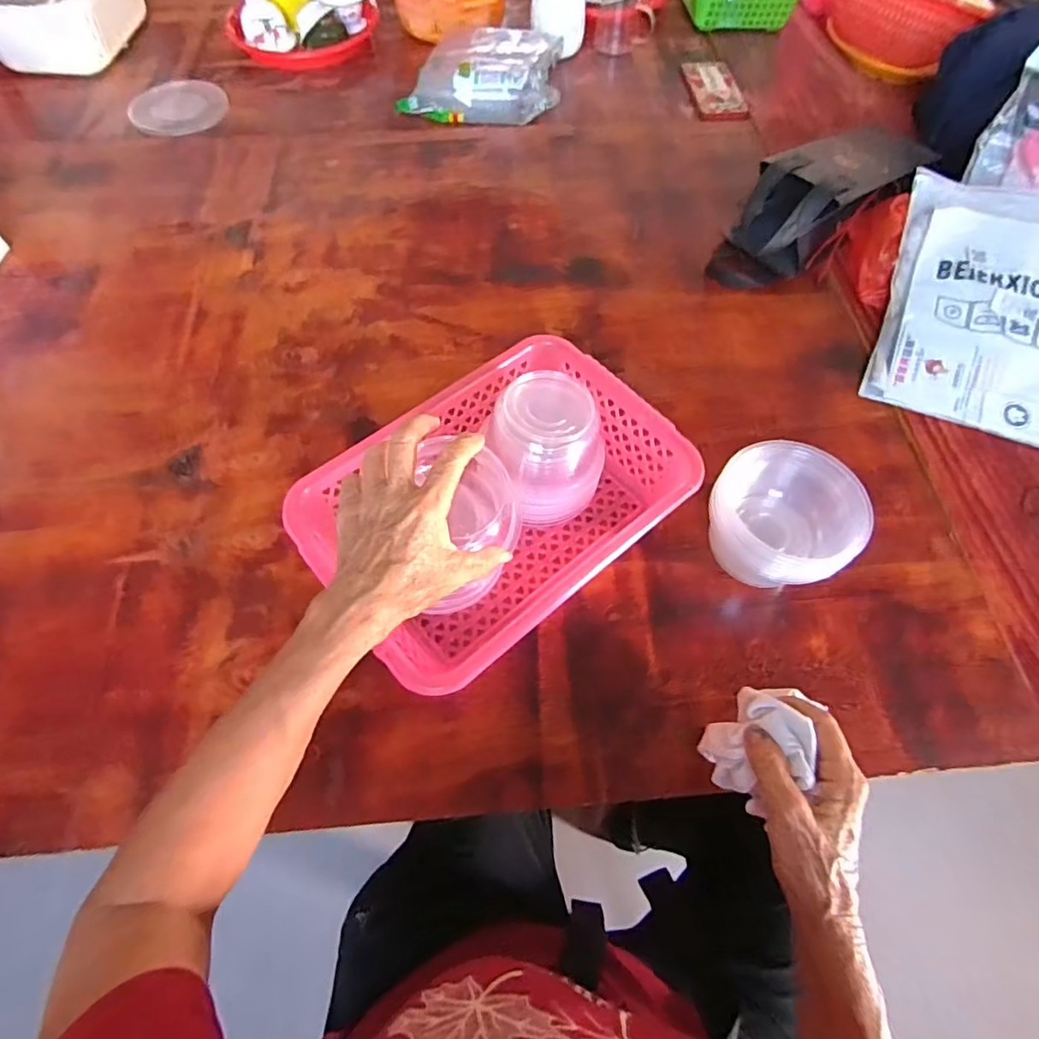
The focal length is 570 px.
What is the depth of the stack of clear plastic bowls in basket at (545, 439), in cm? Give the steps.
Endpoints: (542, 370), (542, 528)
Real span ≈ 14.4 cm
Span in pixels = 528 - 370 = 158 px
Distance from the camera = focal length × real span / span in pixels = 570 × 14.4 / 158 = 51.9 cm
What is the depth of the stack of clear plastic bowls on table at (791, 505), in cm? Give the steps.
Endpoints: (708, 513), (873, 513)
Real span ≈ 14.3 cm
Span in pixels = 873 - 708 = 165 px
Distance from the camera = focal length × real span / span in pixels = 570 × 14.3 / 165 = 49.4 cm
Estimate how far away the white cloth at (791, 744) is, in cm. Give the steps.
Endpoints: (697, 749), (817, 749)
Real span ≈ 8.3 cm
Span in pixels = 817 - 697 = 120 px
Distance from the camera = focal length × real span / span in pixels = 570 × 8.3 / 120 = 39.4 cm
